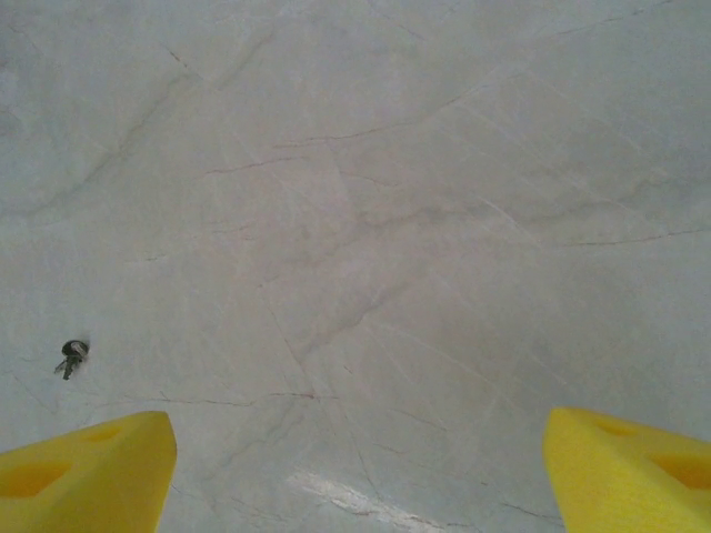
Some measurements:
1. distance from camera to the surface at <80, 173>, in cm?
28.4cm
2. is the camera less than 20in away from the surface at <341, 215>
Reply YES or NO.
YES
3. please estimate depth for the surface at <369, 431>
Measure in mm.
186mm
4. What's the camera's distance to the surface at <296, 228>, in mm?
205mm
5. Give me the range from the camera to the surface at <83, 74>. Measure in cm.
28.5cm
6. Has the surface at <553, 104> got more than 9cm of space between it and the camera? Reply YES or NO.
YES
